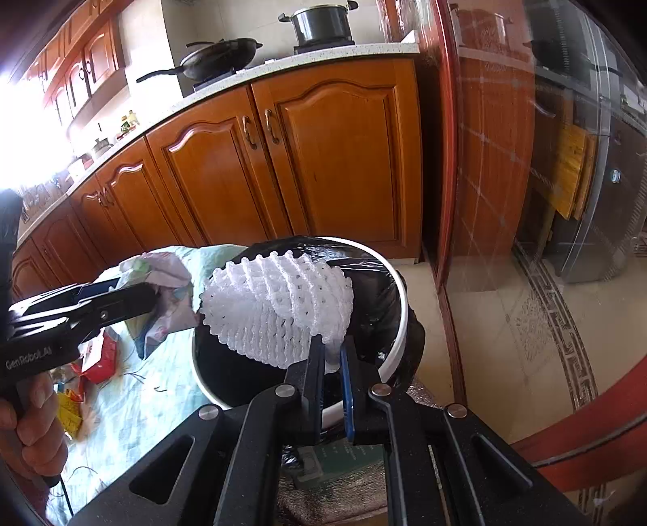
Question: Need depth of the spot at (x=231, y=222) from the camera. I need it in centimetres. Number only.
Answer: 86.6

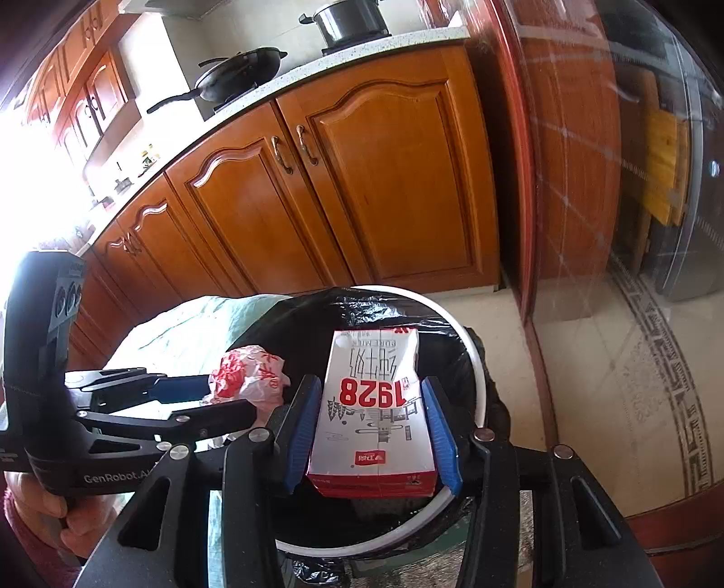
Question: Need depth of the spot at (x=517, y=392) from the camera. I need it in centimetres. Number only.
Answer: 60.5

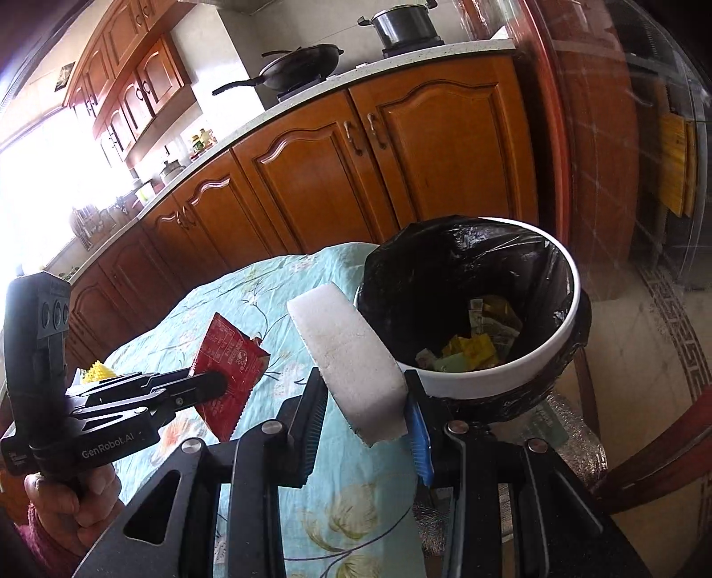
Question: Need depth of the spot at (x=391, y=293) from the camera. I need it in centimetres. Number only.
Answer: 27.4

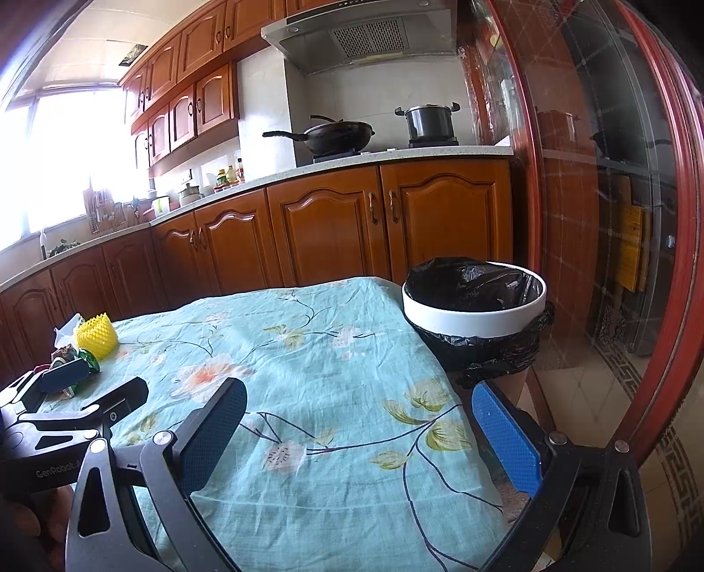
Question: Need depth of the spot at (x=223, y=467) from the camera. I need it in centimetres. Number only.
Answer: 15.0

